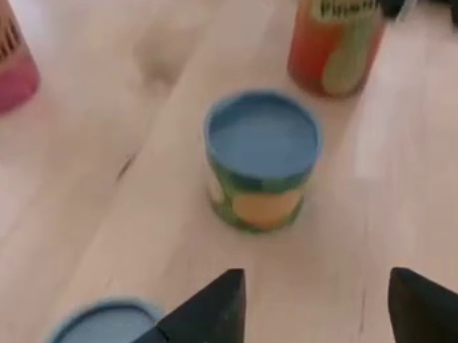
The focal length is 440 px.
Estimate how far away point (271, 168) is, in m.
0.23
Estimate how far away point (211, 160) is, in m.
0.23
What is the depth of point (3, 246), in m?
0.24
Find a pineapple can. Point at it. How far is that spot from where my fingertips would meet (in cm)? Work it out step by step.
Where the fingertips would meet: pixel (326, 293), depth: about 10.9 cm
Pineapple can: pixel (338, 34), depth: about 28.9 cm
Ahead = object depth - fingertip depth = 28.9 - 10.9 = 18.0 cm
Right of the fingertips: about 2.6 cm
Down from the fingertips: about -14.2 cm
Distance = sqrt(ahead^2 + right^2 + down^2) = sqrt(18.0^2 + 2.6^2 + (-14.2)^2) = 23.1 cm
